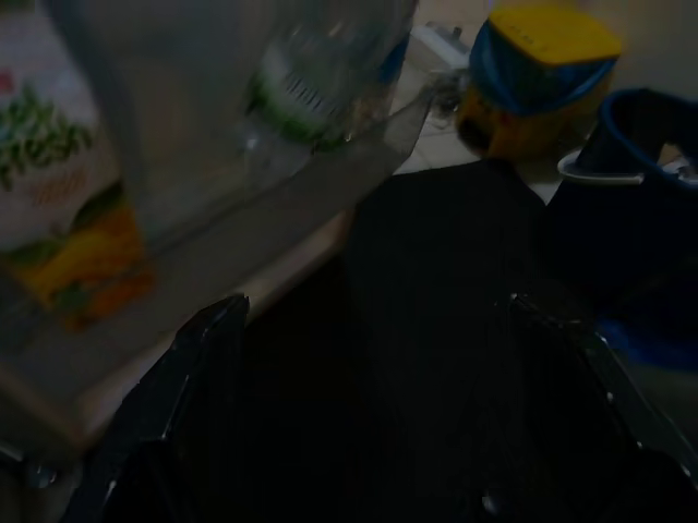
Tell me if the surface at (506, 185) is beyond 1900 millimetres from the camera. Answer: no
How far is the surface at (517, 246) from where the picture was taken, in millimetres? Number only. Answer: 890
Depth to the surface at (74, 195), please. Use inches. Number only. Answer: 8.1
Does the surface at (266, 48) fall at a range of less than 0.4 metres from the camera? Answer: yes
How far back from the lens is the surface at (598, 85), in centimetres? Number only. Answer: 92.8
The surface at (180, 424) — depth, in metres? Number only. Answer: 0.067
